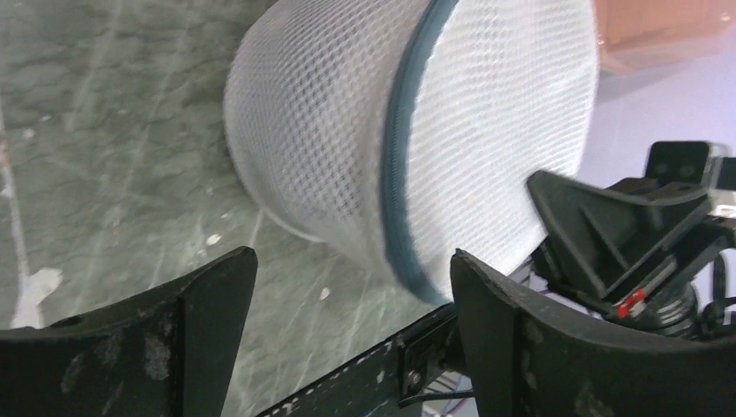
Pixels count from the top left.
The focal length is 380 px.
[INFO] estimated depth of point (x=28, y=273): 16.0 cm
[INFO] estimated depth of point (x=25, y=317): 16.2 cm
[INFO] estimated depth of point (x=141, y=242): 19.2 cm
[INFO] estimated depth of point (x=95, y=396): 6.2 cm
